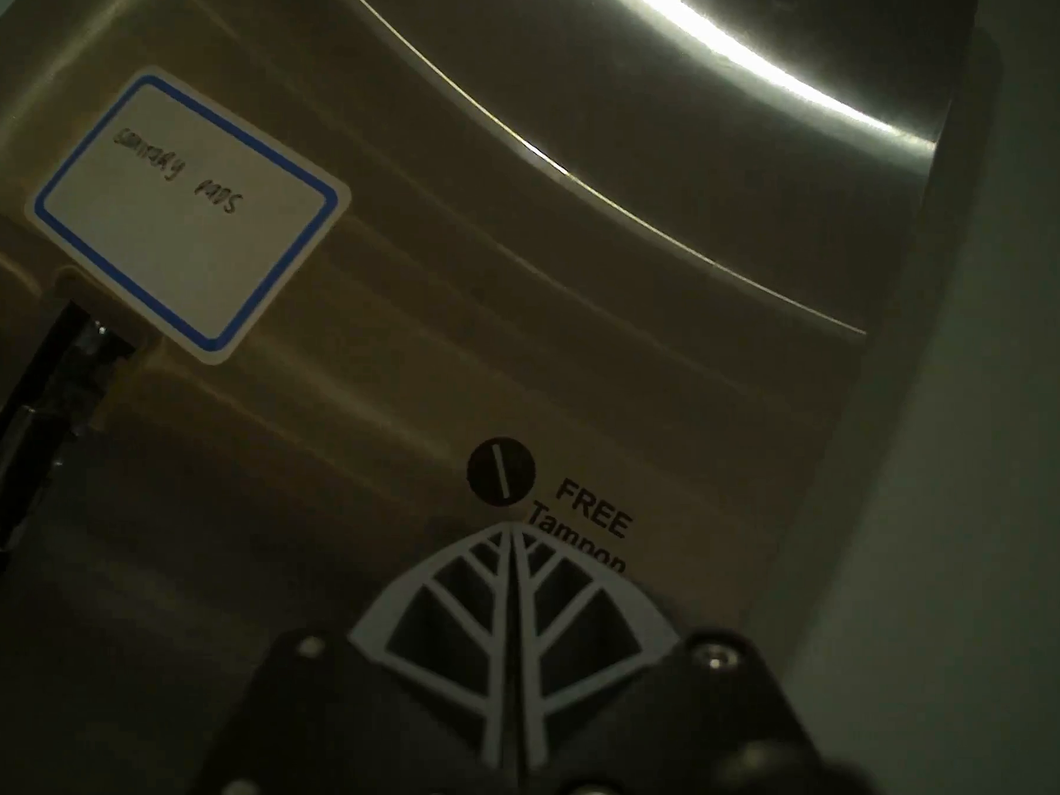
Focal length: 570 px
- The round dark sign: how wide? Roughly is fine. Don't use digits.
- two centimetres
